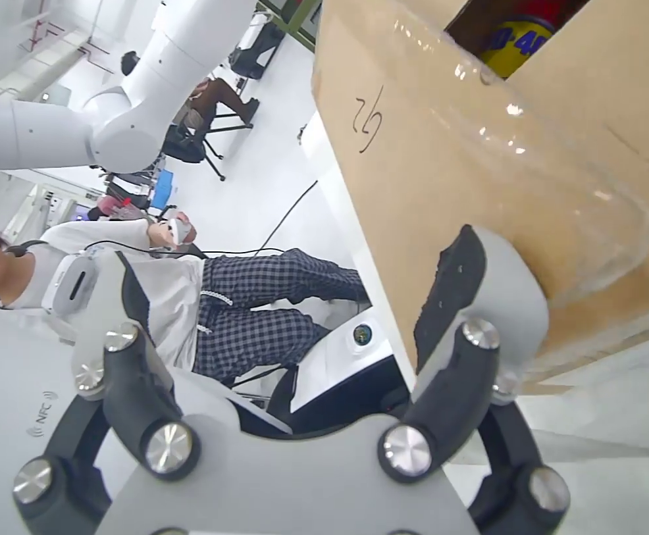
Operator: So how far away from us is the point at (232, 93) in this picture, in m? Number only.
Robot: 2.584
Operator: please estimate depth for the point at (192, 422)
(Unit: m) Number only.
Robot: 0.063
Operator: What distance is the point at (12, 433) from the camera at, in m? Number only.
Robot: 0.225
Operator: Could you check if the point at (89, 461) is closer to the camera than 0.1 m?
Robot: Yes.
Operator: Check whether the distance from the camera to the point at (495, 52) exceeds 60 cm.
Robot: No.
